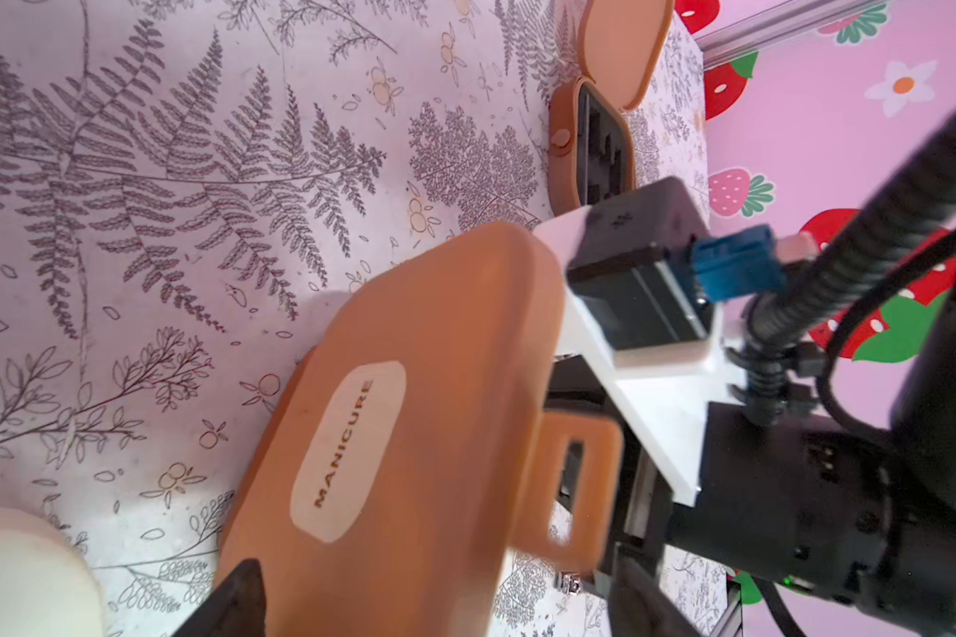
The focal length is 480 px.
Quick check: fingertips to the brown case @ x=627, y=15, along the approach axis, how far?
15.1in
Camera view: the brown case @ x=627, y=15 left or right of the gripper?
right
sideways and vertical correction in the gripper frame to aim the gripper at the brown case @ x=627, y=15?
5.9in right, then 4.3in up
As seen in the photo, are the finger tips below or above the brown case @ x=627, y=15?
below
